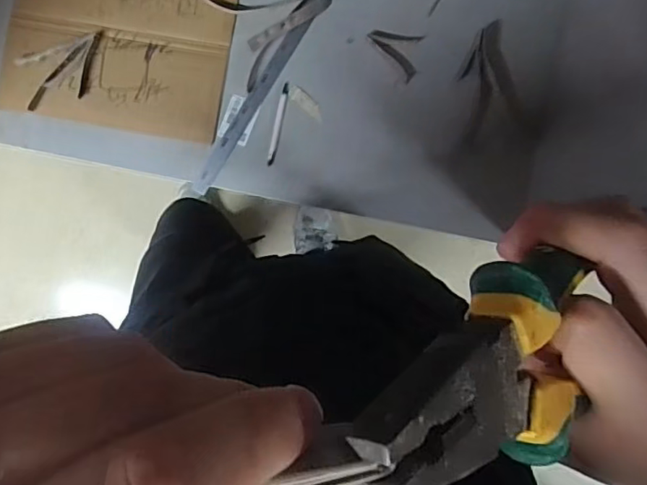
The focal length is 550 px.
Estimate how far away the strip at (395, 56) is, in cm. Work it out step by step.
Opposite edges: (366, 37), (424, 37)
True size ≈ 7.4 cm
Apparent size = 424 − 366 = 58 px
Depth = focal length × true size / apparent size = 550 × 7.4 / 58 = 70.2 cm
